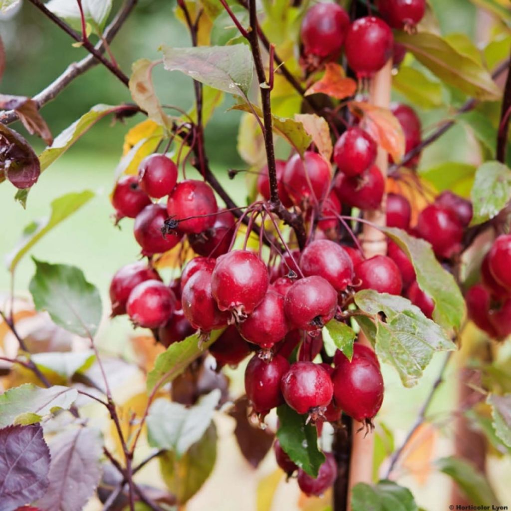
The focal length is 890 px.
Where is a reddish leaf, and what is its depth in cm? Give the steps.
Pixel: (250, 434)
Endpoints: (236, 401), (260, 461)
Apparent size = √((260 − 236)² + (461 − 401)²) = 65 px
Actual size ≈ 3.5 cm
Distance from the camera = focal length × actual size ÷ apparent size = 890 × 3.5 ÷ 65 = 47.9 cm
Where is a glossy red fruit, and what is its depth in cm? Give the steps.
Pixel: (239, 282)
Endpoints: (237, 319), (241, 250)
Apparent size = √((241 − 237)² + (319 − 250)²) = 69 px
Actual size ≈ 2.6 cm
Distance from the camera = focal length × actual size ÷ apparent size = 890 × 2.6 ÷ 69 = 33.5 cm
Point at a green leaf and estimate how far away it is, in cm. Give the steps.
Pixel: (450, 65)
Endpoints: (400, 32), (499, 97)
Apparent size = √((499 − 400)² + (97 − 32)²) = 118 px
Actual size ≈ 5.9 cm
Distance from the camera = focal length × actual size ÷ apparent size = 890 × 5.9 ÷ 118 = 44.5 cm
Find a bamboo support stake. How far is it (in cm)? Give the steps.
Pixel: (373, 249)
Endpoints: (348, 506), (390, 59)
Apparent size = √((390 − 348)² + (506 − 59)²) = 449 px
Actual size ≈ 21.7 cm
Distance from the camera = focal length × actual size ÷ apparent size = 890 × 21.7 ÷ 449 = 43.0 cm
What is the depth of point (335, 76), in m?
0.426
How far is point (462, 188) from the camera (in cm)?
55.1
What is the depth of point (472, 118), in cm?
47.3
